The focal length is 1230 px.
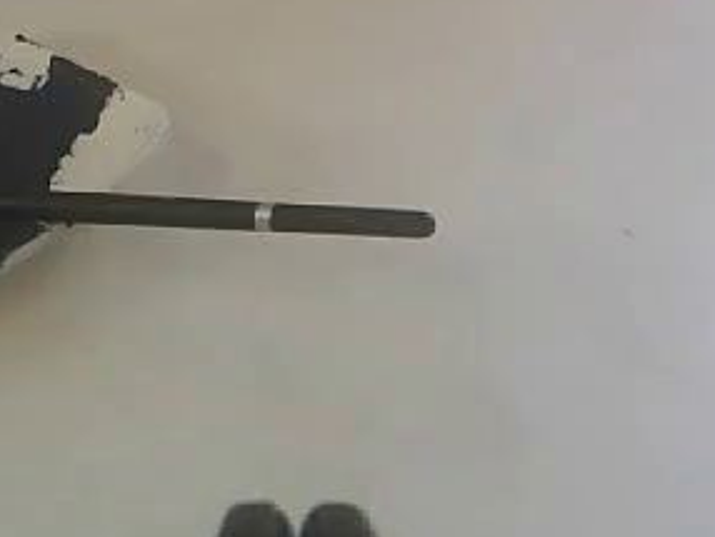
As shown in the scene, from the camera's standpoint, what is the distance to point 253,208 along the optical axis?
403 mm

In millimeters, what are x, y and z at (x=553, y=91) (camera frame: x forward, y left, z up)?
(535, -84, 76)

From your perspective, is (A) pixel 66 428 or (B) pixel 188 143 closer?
(A) pixel 66 428

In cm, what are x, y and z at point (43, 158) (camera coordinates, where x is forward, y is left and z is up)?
(51.8, 13.4, 4.7)

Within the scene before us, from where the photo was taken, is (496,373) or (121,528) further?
(496,373)

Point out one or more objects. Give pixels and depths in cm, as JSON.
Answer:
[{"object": "black-handled brush", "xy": [131, 213], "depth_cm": 42.8}, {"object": "white paint dish", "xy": [103, 123], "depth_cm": 52.5}]

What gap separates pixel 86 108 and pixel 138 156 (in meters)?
0.062

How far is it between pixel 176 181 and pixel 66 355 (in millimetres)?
113

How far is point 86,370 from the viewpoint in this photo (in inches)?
16.11

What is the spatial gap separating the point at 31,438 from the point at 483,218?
183mm

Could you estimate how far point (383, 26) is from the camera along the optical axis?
1.991ft

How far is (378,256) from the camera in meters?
0.447

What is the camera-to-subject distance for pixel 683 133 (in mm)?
496

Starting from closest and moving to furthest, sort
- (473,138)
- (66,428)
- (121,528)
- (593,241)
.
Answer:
(121,528) → (66,428) → (593,241) → (473,138)

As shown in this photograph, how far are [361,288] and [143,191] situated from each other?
12.0 centimetres

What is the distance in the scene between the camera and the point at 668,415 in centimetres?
36.6

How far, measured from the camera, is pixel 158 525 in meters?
0.348

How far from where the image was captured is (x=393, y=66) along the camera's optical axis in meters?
0.571
